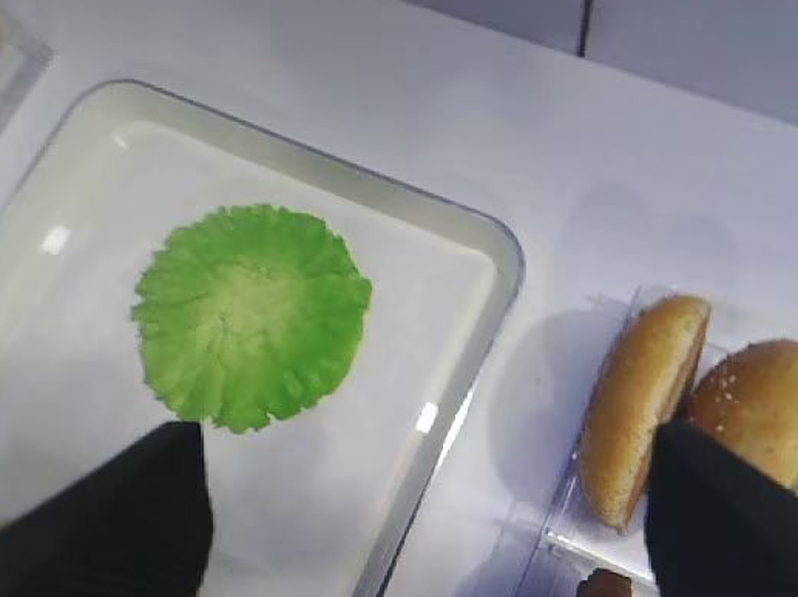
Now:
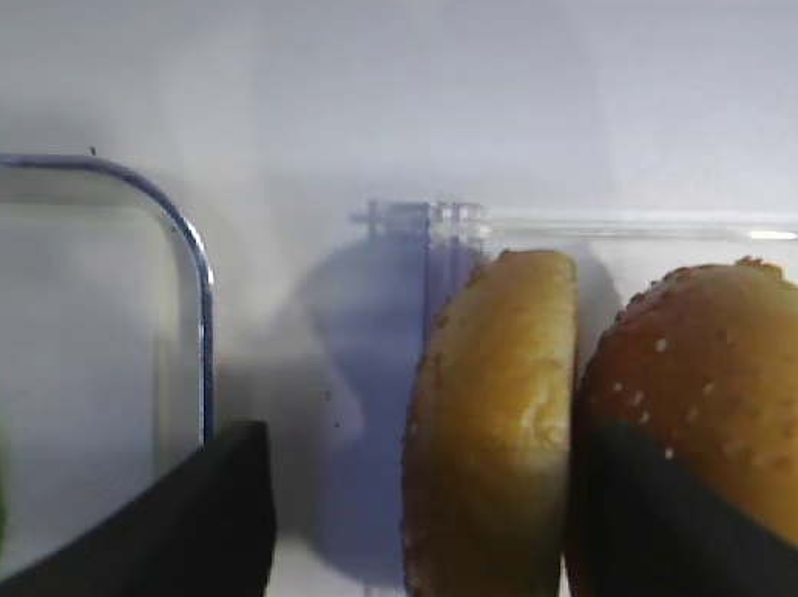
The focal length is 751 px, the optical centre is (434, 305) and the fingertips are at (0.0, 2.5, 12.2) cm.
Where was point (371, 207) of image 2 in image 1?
[598, 296]
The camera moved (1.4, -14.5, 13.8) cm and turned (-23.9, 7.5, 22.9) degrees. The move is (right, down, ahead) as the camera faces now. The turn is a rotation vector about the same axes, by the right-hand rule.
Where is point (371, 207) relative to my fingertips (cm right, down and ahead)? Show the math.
Same point in image 1: (598, 296)
Lens distortion: small
With the camera's turn undone = (598, 296) rotated by (23.9, -7.5, -22.9) degrees = (427, -79)
Parallax in y = -79 - 207 = -286 px
Pixels from centre = -79 - 305 = -384 px
Depth = (focal length × move down - pixels from centre × move ahead) / parallax = (751 × (-14.5) - (-384) × 13.8) / (-286) = (-10889.5 - (-5299.2)) / (-286) = -5590.3 / (-286) = 19.5 cm
Right of the camera = (x - centre x) × depth / focal length = (371 - 434) × 19.5 / 751 = -1.6 cm
Down from the camera = (y - centre y) × depth / focal length = (207 - 305) × 19.5 / 751 = -2.5 cm
From the fingertips = (right, down, depth) - fingertips = (-1.6, -2.5, 19.5) - (0.0, 2.5, 12.2) = (-1.6, -5.0, 7.3) cm
If I closed now, would that point be between the fingertips? no
